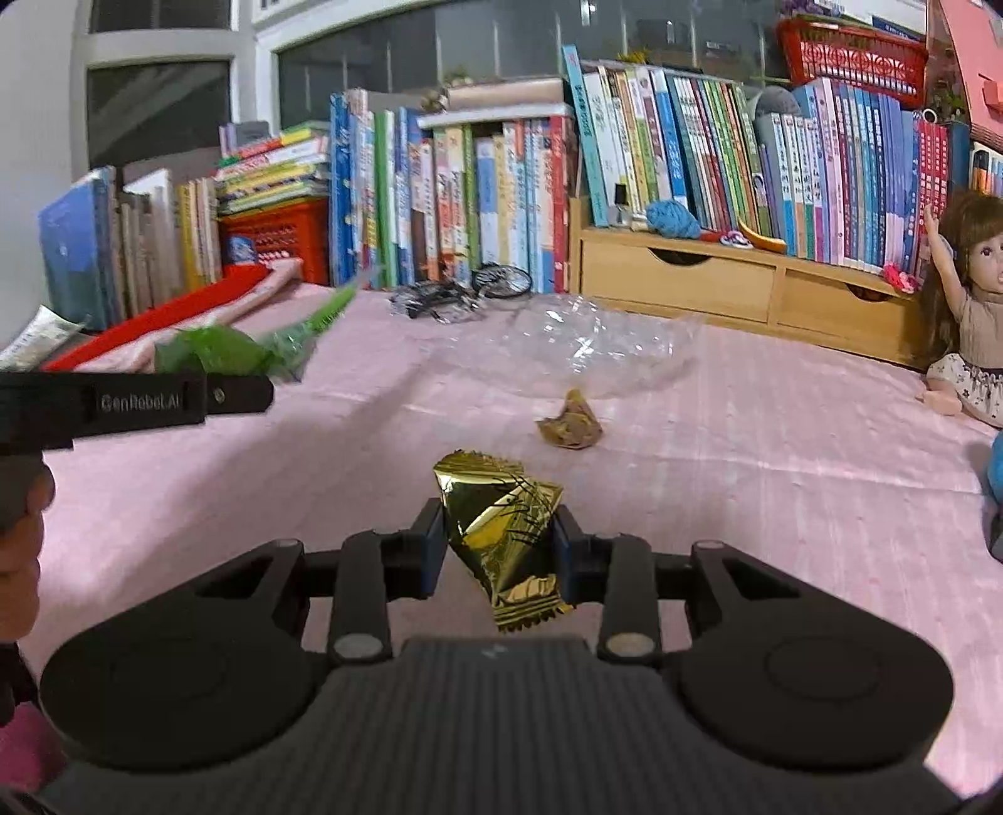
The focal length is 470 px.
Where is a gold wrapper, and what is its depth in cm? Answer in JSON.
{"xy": [502, 527], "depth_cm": 12.5}
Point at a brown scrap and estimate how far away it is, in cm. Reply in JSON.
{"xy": [569, 427], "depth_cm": 28.2}
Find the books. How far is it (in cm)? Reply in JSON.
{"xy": [502, 189], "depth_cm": 57.5}
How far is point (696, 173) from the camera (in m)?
0.49
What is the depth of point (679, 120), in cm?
46.9
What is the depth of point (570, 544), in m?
0.10
